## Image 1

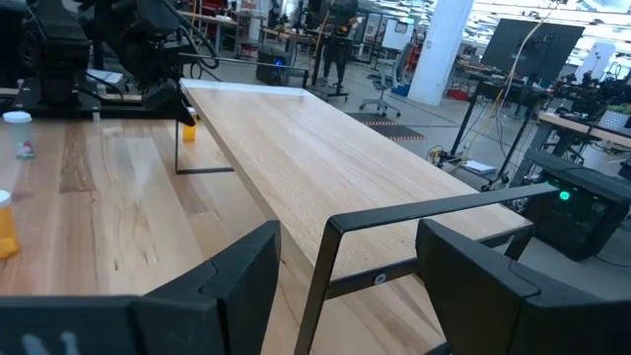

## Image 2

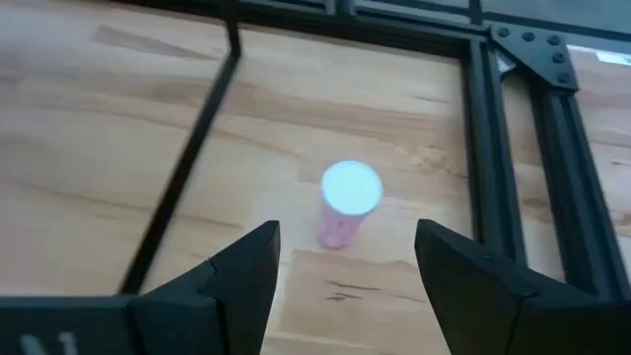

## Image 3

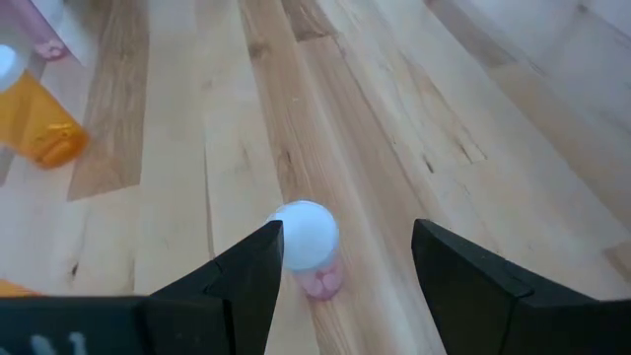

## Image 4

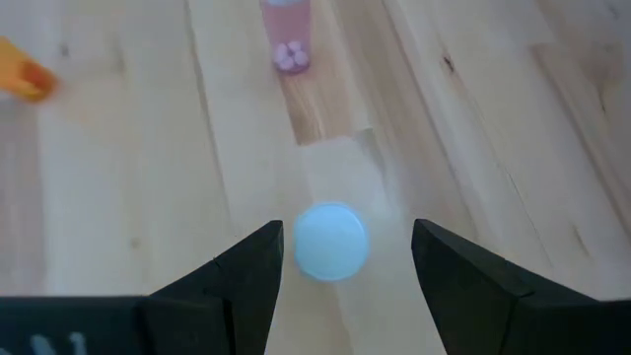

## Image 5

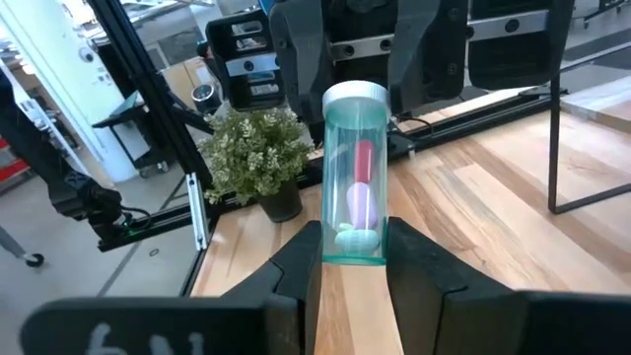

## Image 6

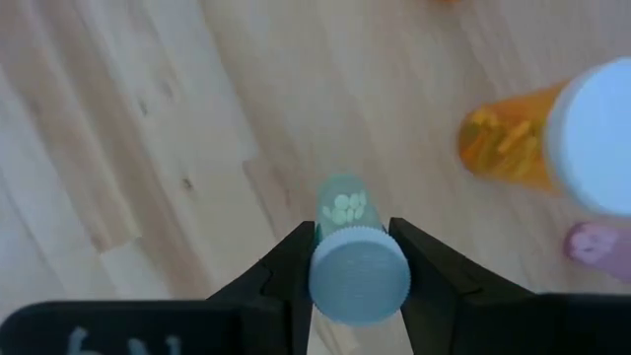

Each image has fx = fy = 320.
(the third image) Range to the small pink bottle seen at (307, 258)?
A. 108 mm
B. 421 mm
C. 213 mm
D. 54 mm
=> A.
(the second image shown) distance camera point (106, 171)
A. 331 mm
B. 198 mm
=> B.
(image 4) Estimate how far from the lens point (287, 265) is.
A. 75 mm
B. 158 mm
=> B.
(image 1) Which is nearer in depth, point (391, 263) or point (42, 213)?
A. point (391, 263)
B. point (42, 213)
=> A.
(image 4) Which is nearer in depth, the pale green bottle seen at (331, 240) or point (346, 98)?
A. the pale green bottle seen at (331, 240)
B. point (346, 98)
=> A.
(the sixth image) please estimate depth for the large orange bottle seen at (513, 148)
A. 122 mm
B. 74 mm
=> A.
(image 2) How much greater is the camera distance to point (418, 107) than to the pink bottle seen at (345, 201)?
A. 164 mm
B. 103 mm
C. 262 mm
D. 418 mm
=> B.
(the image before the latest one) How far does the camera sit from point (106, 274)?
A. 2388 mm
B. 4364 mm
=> A.
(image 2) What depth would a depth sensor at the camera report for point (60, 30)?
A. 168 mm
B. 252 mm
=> B.
